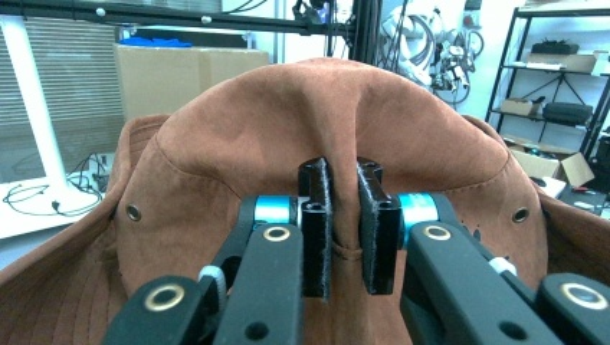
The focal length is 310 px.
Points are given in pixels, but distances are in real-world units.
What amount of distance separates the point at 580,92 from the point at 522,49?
0.58 meters

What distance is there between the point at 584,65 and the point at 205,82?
2.71 meters

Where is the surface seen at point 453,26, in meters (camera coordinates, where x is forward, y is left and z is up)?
(2.936, -1.407, 1.376)

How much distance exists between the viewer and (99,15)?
72.2cm

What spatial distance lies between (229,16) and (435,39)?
2376 millimetres

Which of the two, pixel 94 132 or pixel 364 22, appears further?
pixel 94 132

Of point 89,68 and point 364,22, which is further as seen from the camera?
point 89,68

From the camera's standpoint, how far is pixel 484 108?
3.00 m

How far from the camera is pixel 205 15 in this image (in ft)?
2.80

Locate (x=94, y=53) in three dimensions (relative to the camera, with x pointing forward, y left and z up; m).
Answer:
(1.669, 1.134, 0.636)

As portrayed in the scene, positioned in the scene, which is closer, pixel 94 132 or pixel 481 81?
pixel 94 132

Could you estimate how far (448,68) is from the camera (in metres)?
2.70

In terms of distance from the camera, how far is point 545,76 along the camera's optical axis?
2.71 m

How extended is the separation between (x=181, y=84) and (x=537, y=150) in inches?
100.26

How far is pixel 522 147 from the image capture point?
2.42 metres

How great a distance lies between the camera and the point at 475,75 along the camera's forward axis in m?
3.02

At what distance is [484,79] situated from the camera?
296.4 cm
